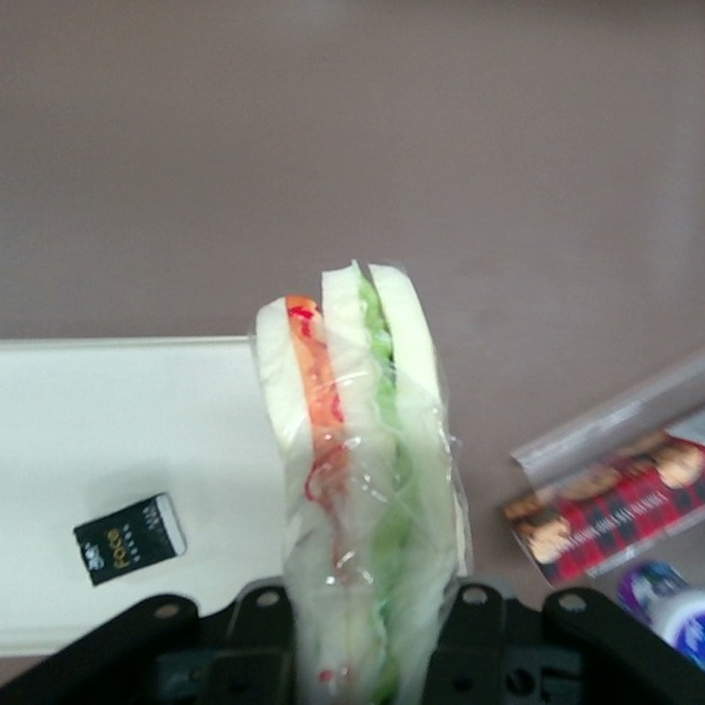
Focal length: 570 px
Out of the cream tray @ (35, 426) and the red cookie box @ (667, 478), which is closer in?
The red cookie box.
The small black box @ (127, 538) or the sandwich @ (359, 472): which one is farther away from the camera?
The small black box.
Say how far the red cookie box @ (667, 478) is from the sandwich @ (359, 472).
34.1 cm.
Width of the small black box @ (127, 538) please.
5.2 cm.
